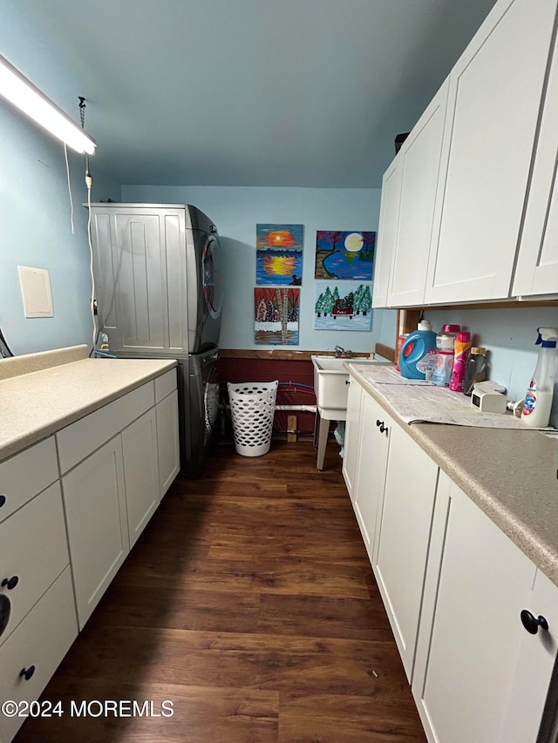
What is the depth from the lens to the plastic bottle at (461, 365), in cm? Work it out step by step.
Edges: (464, 330), (457, 392)
True span across the view: about 27.1 cm
Span in the image = sqrt((464 - 457)^2 + (392 - 330)^2) = 62 px
Focal length: about 310 px
Depth = focal length * true span / span in the image = 310 * 27.1 / 62 = 135.5 cm
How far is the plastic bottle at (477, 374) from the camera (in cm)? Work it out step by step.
Edges: (478, 347), (469, 395)
True span across the view: about 21.3 cm
Span in the image = sqrt((478 - 469)^2 + (395 - 347)^2) = 49 px
Depth = focal length * true span / span in the image = 310 * 21.3 / 49 = 134.8 cm
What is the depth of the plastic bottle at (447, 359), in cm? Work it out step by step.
Edges: (449, 324), (438, 385)
True span across the view: about 29.7 cm
Span in the image = sqrt((449 - 438)^2 + (385 - 324)^2) = 62 px
Depth = focal length * true span / span in the image = 310 * 29.7 / 62 = 148.5 cm
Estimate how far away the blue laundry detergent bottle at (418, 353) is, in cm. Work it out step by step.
Edges: (426, 320), (407, 379)
True span across the view: about 32.3 cm
Span in the image = sqrt((426 - 407)^2 + (379 - 320)^2) = 62 px
Depth = focal length * true span / span in the image = 310 * 32.3 / 62 = 161.5 cm
